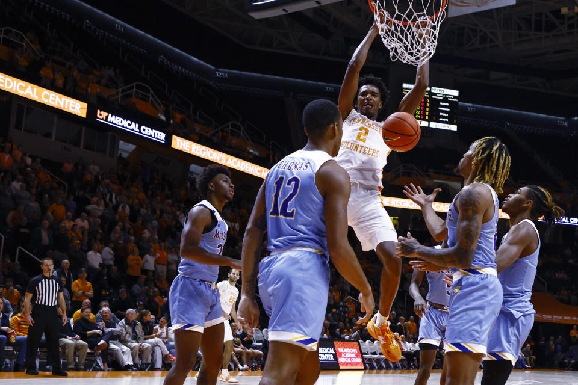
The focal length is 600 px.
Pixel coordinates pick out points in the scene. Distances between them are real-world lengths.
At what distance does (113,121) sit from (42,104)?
195 cm

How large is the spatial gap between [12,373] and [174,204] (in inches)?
421

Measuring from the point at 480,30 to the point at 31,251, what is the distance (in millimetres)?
20845

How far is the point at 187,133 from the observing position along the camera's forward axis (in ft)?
63.1

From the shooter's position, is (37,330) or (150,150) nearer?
(37,330)

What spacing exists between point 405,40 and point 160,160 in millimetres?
15792

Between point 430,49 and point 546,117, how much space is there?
25605 mm

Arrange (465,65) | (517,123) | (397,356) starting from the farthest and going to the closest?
(517,123) → (465,65) → (397,356)

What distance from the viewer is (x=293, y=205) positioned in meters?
3.32

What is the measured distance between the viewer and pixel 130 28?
2448 centimetres

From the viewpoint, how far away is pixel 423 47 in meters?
7.16

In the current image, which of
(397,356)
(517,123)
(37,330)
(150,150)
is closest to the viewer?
(397,356)

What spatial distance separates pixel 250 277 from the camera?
3.45 metres

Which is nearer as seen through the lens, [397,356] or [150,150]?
[397,356]

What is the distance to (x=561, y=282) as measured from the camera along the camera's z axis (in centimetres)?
2644

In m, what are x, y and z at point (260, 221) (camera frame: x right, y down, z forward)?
(-0.17, 0.17, 3.56)

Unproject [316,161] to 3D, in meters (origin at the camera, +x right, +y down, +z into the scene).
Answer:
(0.16, -0.17, 3.37)

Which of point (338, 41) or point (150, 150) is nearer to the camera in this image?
point (150, 150)

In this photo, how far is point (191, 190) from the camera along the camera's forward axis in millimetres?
20906

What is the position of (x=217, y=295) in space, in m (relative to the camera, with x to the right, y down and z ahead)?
(-0.63, 0.91, 5.28)

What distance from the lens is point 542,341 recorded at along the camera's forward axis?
2558 centimetres

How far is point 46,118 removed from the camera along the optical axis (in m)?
18.2

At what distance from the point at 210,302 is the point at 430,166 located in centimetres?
2294
